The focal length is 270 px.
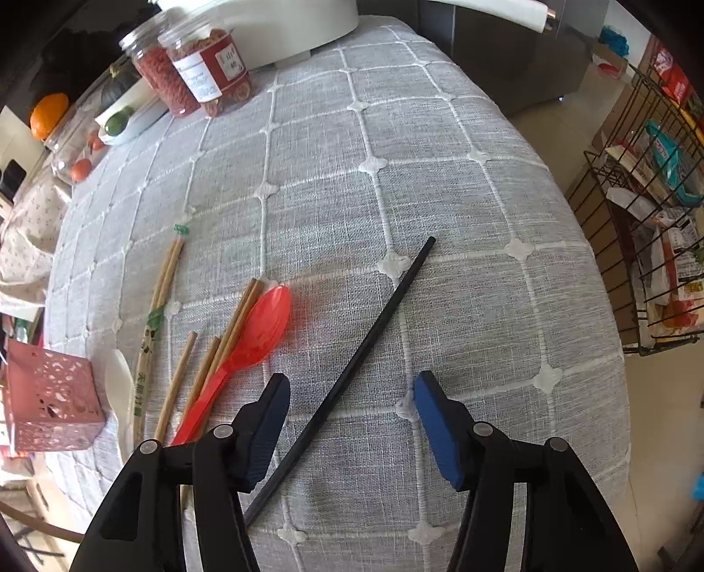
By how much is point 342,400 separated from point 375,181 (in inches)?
4.90

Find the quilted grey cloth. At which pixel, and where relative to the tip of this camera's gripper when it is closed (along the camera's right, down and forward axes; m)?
[440, 176], offset (0.051, -0.117, 0.015)

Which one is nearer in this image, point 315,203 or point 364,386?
point 364,386

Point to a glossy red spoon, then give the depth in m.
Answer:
(264, 330), 0.129 m

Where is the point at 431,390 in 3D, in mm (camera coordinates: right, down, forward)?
(30, 32, 99)

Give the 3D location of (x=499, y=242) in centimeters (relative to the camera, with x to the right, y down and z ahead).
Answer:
(7.9, -3.7, 13.0)

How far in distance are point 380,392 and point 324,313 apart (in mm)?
47

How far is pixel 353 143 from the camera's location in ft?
0.52

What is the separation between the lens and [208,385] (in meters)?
0.13

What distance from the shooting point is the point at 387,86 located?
0.17m

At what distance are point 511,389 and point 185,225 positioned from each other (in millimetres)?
232

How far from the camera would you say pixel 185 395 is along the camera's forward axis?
137 millimetres

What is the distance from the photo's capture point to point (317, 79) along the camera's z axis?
0.604 ft

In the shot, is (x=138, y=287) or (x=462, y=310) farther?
(x=138, y=287)

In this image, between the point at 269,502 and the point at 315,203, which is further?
the point at 315,203

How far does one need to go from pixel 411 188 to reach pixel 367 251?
0.05m

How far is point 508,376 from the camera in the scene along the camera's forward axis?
11.4 centimetres

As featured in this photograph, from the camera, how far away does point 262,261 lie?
14.9 centimetres

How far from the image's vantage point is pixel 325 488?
11.4 cm

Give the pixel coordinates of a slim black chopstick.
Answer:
[379,326]

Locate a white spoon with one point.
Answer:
[121,374]
